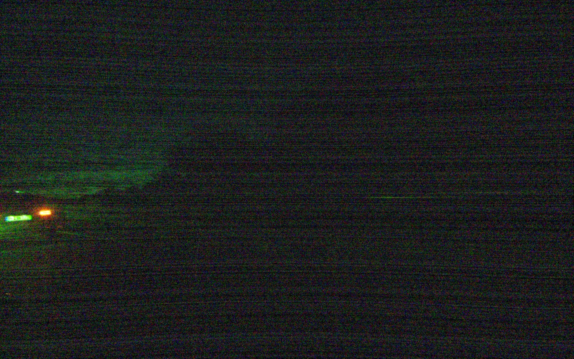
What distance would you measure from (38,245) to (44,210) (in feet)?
6.66

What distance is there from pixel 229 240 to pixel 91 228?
243 inches

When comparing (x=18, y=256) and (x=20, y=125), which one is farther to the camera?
(x=20, y=125)

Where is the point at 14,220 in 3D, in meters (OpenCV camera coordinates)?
(-6.55, 0.81, 7.05)

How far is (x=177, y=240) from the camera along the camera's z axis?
28.2 feet

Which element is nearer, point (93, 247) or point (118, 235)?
point (93, 247)

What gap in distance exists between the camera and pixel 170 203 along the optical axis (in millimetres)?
18516

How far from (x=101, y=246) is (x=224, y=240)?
3209 millimetres

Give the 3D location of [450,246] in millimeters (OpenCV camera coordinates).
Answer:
(4508, 1628, 8102)

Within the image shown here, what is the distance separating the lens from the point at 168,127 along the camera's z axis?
2157 cm

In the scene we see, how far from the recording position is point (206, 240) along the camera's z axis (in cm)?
809

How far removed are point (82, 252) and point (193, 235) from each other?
10.5 feet

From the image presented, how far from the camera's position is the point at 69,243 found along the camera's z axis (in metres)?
8.15

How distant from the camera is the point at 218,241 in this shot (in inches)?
328

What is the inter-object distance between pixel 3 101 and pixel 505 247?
2269 inches

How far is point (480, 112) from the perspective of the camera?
92.7 ft

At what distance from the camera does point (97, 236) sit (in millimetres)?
9265

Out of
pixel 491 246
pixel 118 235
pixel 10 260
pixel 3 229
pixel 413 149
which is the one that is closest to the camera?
pixel 10 260

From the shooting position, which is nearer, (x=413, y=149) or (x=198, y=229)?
(x=198, y=229)

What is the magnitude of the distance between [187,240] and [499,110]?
30.2m

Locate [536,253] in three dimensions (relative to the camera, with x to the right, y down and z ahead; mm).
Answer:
(6385, 1678, 7523)

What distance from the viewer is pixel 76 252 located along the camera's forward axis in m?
7.06

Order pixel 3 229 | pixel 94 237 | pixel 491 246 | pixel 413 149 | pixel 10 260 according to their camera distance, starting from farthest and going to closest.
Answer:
pixel 413 149 → pixel 94 237 → pixel 491 246 → pixel 3 229 → pixel 10 260
